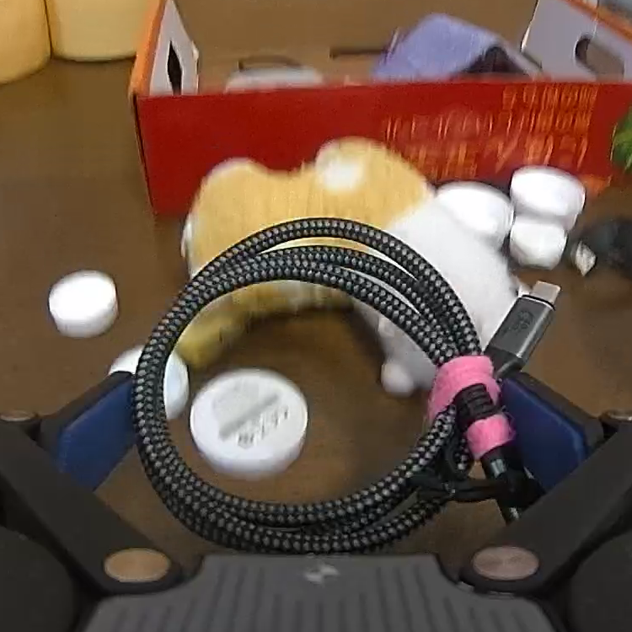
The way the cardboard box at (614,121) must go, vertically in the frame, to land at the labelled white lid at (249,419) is down.
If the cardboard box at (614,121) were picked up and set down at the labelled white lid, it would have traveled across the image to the left.
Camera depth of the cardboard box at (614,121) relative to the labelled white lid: farther.
